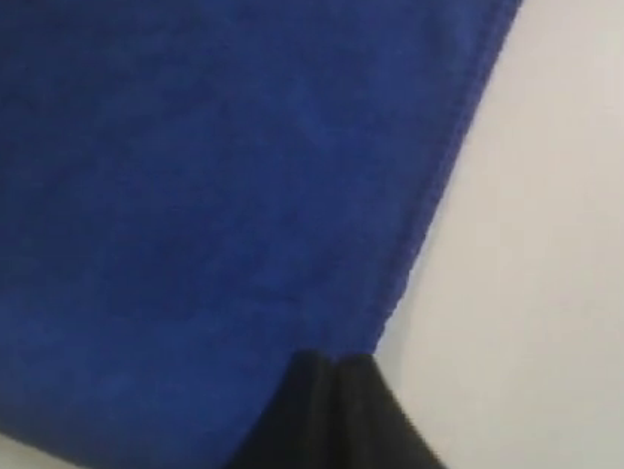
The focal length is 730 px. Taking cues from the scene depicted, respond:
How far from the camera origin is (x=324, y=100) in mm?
231

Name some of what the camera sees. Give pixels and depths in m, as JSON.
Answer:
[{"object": "towel", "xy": [138, 144], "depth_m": 0.229}]

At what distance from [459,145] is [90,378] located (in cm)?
13.4

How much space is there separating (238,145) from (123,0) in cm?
5.7

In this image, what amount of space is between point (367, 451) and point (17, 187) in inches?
6.85

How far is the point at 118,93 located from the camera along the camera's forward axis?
0.753ft

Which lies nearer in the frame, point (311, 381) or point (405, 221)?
point (311, 381)

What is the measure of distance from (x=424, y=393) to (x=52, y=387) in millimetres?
110

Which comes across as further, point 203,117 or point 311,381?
point 203,117

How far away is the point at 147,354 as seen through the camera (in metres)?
0.219

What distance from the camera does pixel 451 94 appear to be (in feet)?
0.770

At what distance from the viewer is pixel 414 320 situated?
0.232 m

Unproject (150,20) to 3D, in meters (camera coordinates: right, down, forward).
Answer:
(-0.050, -0.066, 0.229)

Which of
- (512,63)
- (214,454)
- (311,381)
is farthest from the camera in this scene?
(512,63)

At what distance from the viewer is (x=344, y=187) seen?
9.01 inches

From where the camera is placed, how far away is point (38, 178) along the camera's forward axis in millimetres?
227

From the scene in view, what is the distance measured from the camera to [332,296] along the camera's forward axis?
0.733 ft

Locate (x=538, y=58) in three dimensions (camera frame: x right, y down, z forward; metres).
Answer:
(0.076, -0.059, 0.244)
